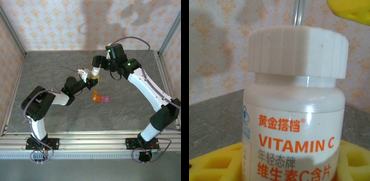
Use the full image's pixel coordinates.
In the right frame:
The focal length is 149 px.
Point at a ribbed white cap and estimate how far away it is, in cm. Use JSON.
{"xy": [298, 52], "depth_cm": 4.6}
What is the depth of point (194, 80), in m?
0.43
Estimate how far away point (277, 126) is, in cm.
4.8
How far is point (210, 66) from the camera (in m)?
0.46
